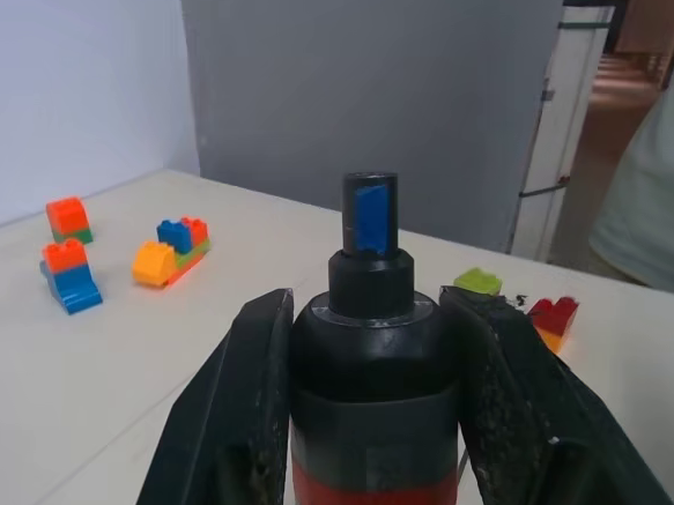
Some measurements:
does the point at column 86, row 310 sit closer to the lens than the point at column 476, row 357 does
No
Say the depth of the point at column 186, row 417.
I'd estimate 62 mm.
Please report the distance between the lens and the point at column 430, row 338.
Roughly 79 mm.
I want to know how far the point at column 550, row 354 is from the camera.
Approximately 69 mm.
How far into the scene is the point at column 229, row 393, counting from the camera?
That's 63 mm.
